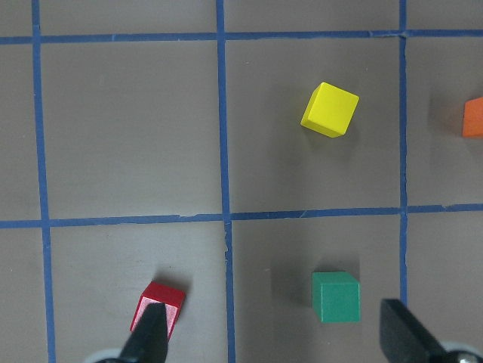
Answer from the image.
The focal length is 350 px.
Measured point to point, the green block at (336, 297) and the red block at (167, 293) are 216 mm apart.
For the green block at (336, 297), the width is 63 mm.
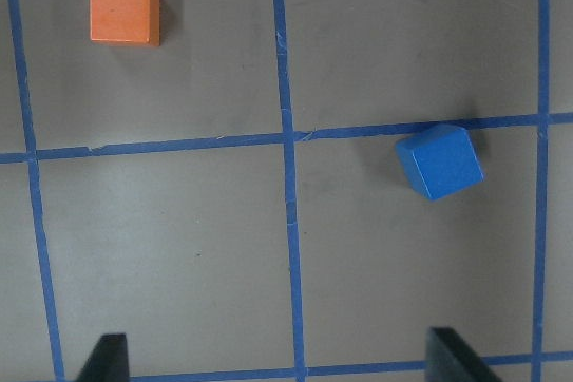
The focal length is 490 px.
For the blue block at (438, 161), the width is 62 mm.
